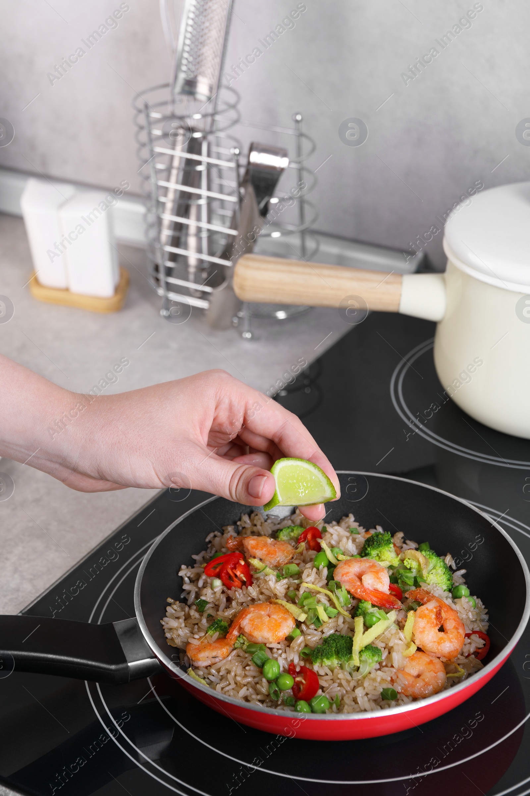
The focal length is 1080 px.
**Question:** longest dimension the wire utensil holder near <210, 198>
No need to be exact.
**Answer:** 223 mm or so.

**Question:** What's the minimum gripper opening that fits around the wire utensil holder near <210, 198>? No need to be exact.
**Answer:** About 144 mm.

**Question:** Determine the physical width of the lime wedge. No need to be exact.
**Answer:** About 26 mm, judging by the image.

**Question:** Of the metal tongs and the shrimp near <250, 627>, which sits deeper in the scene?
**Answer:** The metal tongs is the farther one.

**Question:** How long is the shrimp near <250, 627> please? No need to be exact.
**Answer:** Roughly 59 mm.

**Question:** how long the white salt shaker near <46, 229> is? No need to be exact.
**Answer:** I make the white salt shaker near <46, 229> about 89 mm.

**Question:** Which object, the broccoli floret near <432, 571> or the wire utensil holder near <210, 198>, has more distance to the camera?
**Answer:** My answer is the wire utensil holder.

